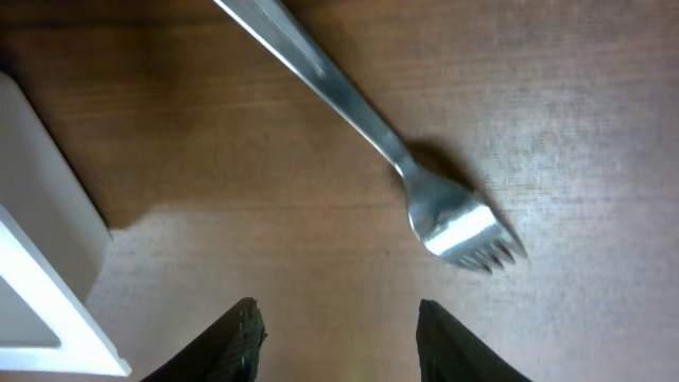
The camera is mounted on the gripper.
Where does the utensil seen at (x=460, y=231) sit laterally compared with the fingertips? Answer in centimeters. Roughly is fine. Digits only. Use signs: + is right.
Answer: +5
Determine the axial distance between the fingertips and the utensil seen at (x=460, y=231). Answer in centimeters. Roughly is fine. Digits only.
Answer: 4
